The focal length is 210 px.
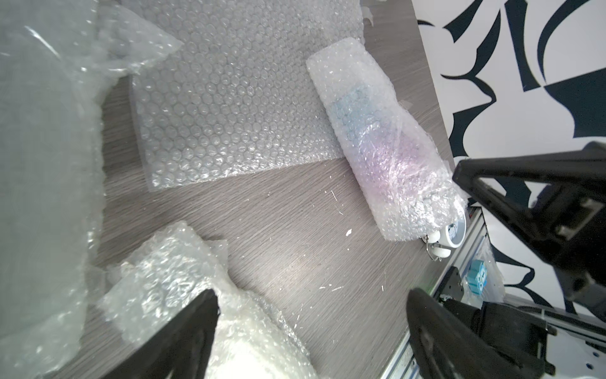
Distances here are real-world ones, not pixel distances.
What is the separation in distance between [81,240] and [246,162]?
0.133m

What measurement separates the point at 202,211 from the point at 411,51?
0.489 m

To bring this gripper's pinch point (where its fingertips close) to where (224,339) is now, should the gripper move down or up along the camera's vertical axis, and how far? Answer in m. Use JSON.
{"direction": "down", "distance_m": 0.057}

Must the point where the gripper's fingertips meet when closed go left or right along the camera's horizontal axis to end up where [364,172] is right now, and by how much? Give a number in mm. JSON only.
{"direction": "right", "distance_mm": 71}

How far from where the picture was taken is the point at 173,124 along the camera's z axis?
19.0 cm

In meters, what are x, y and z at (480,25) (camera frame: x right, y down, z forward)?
(0.364, -0.311, 0.447)

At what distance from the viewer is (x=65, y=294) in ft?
0.354

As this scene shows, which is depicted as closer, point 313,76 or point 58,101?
point 58,101

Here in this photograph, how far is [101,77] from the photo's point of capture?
0.129m

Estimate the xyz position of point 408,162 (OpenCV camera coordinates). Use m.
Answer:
(0.115, -0.022, 0.245)

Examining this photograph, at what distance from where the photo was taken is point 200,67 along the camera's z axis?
0.671ft

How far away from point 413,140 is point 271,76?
18.2 centimetres

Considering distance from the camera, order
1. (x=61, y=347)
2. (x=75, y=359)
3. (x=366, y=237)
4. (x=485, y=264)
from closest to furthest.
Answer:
(x=61, y=347) < (x=75, y=359) < (x=366, y=237) < (x=485, y=264)

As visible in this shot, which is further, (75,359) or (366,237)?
(366,237)

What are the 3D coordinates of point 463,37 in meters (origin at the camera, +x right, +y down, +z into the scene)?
(0.346, -0.304, 0.474)

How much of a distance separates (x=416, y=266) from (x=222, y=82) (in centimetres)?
42.2

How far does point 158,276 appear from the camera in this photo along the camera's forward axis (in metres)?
0.135

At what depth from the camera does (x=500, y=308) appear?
0.341 m

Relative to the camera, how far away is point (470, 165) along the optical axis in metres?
0.153

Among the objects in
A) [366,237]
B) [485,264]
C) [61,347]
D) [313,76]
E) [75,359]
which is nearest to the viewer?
[61,347]

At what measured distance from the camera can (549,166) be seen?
0.126m

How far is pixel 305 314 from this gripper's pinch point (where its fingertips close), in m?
0.191

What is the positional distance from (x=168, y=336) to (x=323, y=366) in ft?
0.905

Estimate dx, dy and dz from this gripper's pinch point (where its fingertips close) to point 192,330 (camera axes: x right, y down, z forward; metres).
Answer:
(-0.042, -0.001, -0.020)

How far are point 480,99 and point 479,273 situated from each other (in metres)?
0.380

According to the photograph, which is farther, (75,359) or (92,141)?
(75,359)

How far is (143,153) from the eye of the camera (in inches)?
6.96
